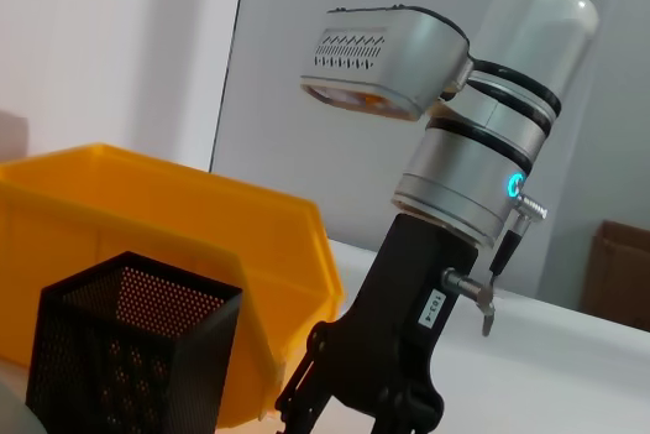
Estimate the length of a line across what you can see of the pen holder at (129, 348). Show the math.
Physical size ≈ 9.8 cm
Edges: (35, 334), (228, 363)
Apparent size = sqrt((228 - 35)^2 + (363 - 334)^2) = 195 px
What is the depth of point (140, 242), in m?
0.430
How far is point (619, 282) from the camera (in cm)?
252.1
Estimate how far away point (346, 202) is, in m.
0.897
